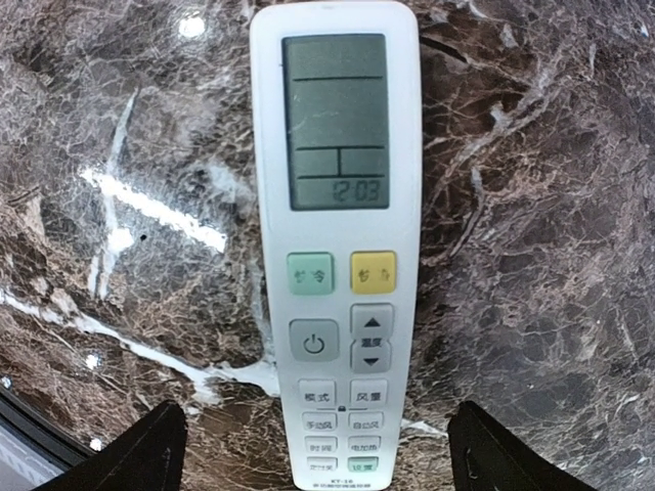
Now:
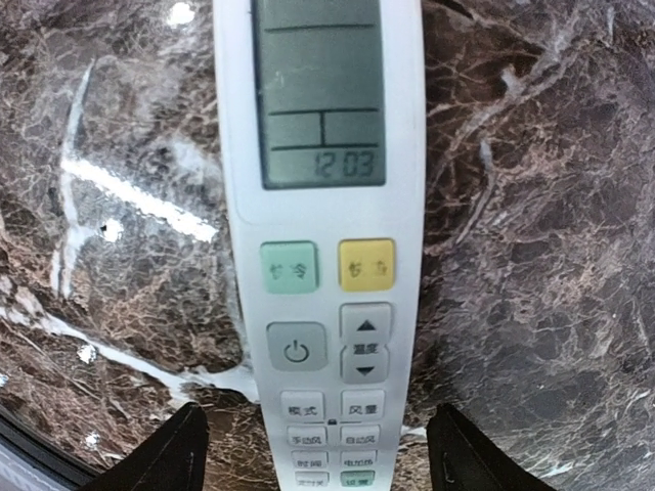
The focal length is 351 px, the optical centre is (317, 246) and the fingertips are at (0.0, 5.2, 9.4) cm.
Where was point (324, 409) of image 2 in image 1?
[335, 396]
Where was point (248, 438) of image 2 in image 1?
[263, 430]
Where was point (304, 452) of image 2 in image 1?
[316, 437]
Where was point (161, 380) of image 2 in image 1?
[187, 374]
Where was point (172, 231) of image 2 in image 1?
[206, 242]
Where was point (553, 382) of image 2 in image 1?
[542, 382]
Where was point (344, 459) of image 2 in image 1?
[351, 444]
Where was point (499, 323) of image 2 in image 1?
[490, 326]
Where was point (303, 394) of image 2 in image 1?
[318, 382]
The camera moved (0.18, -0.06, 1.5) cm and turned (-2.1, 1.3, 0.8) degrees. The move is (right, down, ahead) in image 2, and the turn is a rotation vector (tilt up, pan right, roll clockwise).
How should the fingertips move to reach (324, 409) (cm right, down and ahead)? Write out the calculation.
Same point in image 1: (335, 396)
Lens distortion: small
Without the rotation = (335, 396) rotated by (2.1, -1.3, -0.8) degrees = (329, 381)
Shift in y = 381 - 409 = -28 px
Pixels from centre = 381 - 246 = 135 px
Depth = (focal length * move down - pixels from centre * move ahead) / shift = (351 * (-0.06) - 135 * 1.5) / (-28) = (-21.06 - 202.5) / (-28) = -223.56 / (-28) = 8.0 cm
Right of the camera ≈ 0.2 cm
Down from the camera ≈ 4.0 cm
Offset = (right, down, depth) - fingertips = (0.2, 4.0, 8.0) - (0.0, 5.2, 9.4) = (0.2, -1.2, -1.4) cm
Between the fingers? maybe
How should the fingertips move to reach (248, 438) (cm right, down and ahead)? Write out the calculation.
Same point in image 1: (263, 430)
Lens distortion: too large to triangulate
Estimated depth ≈ 11.0 cm
Right of the camera ≈ -2.5 cm
Down from the camera ≈ 6.8 cm
Offset = (right, down, depth) - fingertips = (-2.5, 6.8, 11.0) - (0.0, 5.2, 9.4) = (-2.5, 1.6, 1.6) cm
Between the fingers? no
